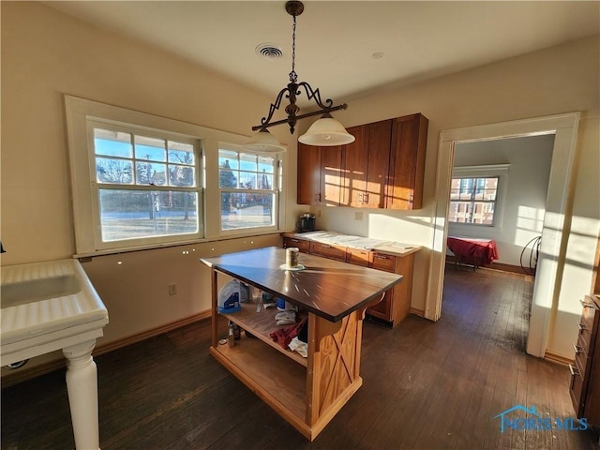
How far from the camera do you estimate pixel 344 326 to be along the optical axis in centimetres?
169

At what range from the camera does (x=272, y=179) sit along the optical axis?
3.61 meters

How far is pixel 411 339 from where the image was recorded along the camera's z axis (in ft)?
8.44

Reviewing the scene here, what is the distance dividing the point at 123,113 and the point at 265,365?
96.7 inches

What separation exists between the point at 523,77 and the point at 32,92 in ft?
13.2

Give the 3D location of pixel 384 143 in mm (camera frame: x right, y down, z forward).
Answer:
(985, -941, 2936)

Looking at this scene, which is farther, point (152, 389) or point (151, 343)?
point (151, 343)

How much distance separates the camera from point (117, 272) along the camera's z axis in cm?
229

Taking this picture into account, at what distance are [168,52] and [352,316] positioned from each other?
2.85 meters

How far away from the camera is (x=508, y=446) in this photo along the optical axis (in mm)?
1476

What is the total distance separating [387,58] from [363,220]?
6.31 feet

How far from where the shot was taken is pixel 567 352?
7.29 ft

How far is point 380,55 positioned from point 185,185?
2.33m

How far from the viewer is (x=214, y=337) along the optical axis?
7.39 feet

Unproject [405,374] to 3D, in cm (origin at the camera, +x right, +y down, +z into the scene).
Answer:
(86, 122, 207)

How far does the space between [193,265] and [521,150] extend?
6273 millimetres

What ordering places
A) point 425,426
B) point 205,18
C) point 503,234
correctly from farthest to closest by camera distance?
point 503,234 > point 205,18 > point 425,426

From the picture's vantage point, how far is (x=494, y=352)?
238 centimetres

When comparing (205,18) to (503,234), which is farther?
(503,234)

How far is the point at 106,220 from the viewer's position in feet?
7.39

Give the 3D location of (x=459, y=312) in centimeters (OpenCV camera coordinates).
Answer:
(201, 110, 318)

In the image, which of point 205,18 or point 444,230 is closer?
point 205,18

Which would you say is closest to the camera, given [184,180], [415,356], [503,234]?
[415,356]
